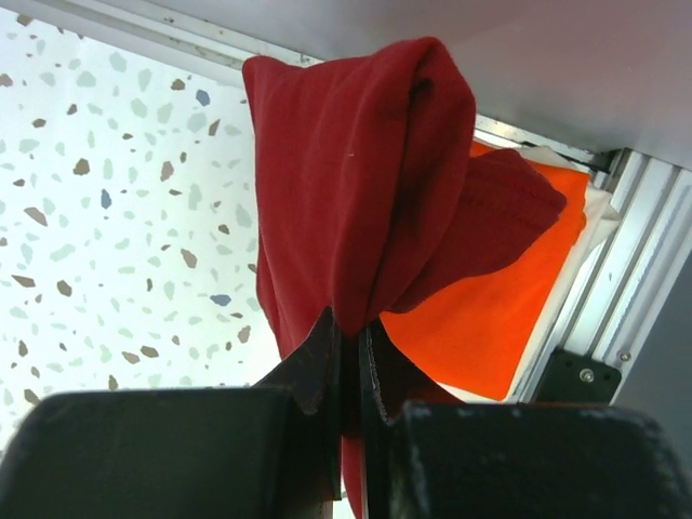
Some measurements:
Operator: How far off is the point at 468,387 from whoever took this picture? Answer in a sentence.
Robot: The point at 468,387 has a depth from the camera of 14.3 inches.
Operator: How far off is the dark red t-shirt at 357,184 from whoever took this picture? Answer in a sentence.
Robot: The dark red t-shirt at 357,184 has a depth from the camera of 4.6 inches.
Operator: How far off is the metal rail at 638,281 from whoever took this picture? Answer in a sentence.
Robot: The metal rail at 638,281 has a depth from the camera of 16.0 inches.
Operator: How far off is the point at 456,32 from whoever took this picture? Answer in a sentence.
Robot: The point at 456,32 has a depth from the camera of 9.7 inches.
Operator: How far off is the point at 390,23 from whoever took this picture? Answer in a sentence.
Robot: The point at 390,23 has a depth from the camera of 10.3 inches.
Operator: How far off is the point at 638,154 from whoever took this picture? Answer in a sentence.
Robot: The point at 638,154 has a depth from the camera of 15.2 inches.
